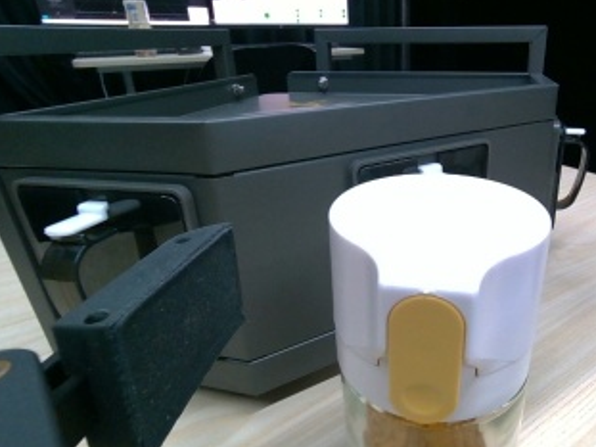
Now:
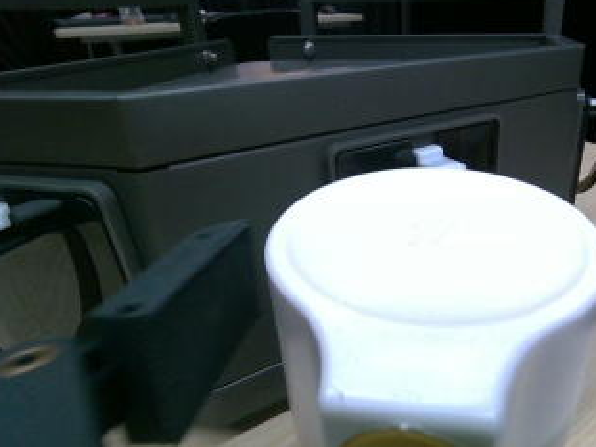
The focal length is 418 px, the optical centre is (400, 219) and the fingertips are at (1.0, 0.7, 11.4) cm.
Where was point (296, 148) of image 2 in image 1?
[327, 163]
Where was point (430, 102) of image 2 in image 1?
[432, 129]
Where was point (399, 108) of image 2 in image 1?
[407, 133]
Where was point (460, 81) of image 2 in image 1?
[456, 113]
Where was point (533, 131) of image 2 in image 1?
[517, 154]
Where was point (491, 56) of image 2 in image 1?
[482, 93]
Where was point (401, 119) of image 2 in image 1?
[408, 142]
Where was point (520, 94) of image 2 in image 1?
[505, 124]
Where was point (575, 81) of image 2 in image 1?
[552, 113]
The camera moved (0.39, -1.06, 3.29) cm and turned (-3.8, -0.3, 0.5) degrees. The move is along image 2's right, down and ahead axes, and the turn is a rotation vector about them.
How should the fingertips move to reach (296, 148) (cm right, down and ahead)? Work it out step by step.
Same point in image 1: (327, 163)
Lens distortion: small
Without the rotation = (327, 163) rotated by (3.8, 0.3, -0.5) degrees = (328, 135)
Shift in x = 328 − 296 = 32 px
Pixels from centre = 328 − 400 = -72 px
Depth = (focal length × move right − pixels from centre × move ahead) / shift = (418 × 0.39 − (-72) × 3.29) / 32 = (163.02 − (-236.88)) / 32 = 399.9 / 32 = 12.5 cm
Right of the camera = (x − centre x) × depth / focal length = (296 − 400) × 12.5 / 418 = -3.1 cm
Down from the camera = (y − centre y) × depth / focal length = (148 − 219) × 12.5 / 418 = -2.1 cm
Offset = (right, down, depth) − fingertips = (-3.1, -2.1, 12.5) − (1.0, 0.7, 11.4) = (-4.1, -2.8, 1.1) cm
Would the fingertips close on that exact spot? no
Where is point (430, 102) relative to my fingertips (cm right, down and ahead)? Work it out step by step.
Same point in image 1: (432, 129)
Lens distortion: small
Without the rotation = (432, 129) rotated by (3.8, 0.3, -0.5) degrees = (434, 99)
Shift in x = 434 − 430 = 4 px, too small to triangulate
Depth by eye ≈ 14.0 cm
Right of the camera = (x − centre x) × depth / focal length = (430 − 400) × 14.0 / 418 = 1.0 cm
Down from the camera = (y − centre y) × depth / focal length = (102 − 219) × 14.0 / 418 = -3.9 cm
Offset = (right, down, depth) − fingertips = (1.0, -3.9, 14.0) − (1.0, 0.7, 11.4) = (0.0, -4.6, 2.6) cm
Would the fingertips close on that exact spot? no
